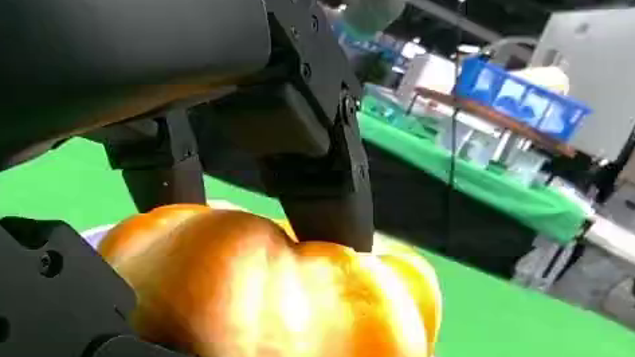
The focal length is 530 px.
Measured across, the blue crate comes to 6.3cm.
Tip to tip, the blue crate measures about 22.0cm.
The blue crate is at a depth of 91.7cm.
